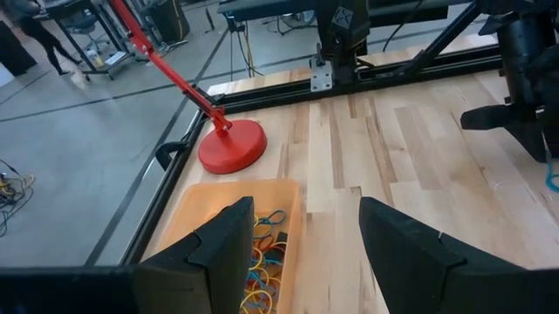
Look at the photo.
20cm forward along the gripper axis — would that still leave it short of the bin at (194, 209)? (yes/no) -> Yes.
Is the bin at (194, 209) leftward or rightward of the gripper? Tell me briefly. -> In this image, the bin at (194, 209) sits on the gripper's left.
